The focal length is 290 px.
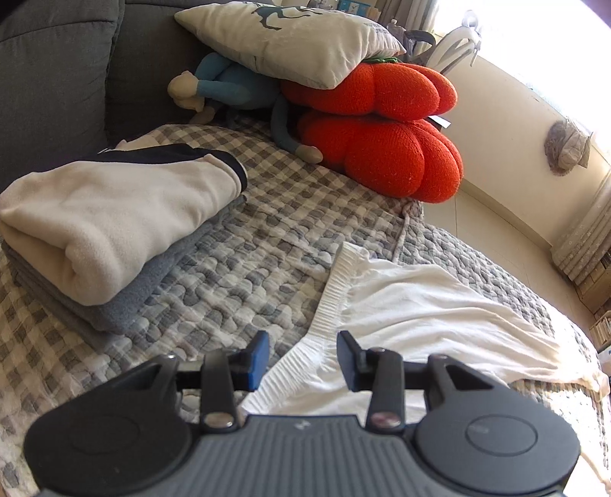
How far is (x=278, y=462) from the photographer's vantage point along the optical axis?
0.153 feet

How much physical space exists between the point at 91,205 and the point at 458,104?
231.3 cm

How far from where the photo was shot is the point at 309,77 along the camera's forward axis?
0.366 metres

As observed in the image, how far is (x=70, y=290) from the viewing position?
0.150 metres

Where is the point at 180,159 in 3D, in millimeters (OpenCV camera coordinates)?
(-131, -118, 273)

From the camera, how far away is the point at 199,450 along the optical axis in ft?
0.158

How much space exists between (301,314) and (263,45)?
0.429 m

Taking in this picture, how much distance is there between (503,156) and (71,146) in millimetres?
2453

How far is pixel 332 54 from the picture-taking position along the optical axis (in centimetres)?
35.3

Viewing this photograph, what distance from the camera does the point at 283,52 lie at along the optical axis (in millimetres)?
360

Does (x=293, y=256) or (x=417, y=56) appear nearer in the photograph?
(x=293, y=256)

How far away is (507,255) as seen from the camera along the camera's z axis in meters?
1.458

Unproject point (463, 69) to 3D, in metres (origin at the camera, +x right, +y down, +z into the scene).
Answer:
(1.190, -1.466, 1.454)

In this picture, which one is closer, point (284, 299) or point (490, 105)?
point (284, 299)

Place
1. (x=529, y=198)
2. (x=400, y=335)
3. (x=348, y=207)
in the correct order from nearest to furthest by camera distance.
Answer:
(x=400, y=335) < (x=348, y=207) < (x=529, y=198)

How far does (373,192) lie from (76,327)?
1.528 ft

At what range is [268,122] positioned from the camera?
0.580m

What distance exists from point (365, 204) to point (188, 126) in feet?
1.071

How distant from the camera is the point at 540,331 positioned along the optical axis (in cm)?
33.4

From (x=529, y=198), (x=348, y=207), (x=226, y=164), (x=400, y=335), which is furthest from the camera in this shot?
(x=529, y=198)

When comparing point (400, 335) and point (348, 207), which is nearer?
point (400, 335)

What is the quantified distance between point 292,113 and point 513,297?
0.565m

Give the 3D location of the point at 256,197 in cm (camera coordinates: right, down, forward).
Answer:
(-6.2, -9.7, 37.8)
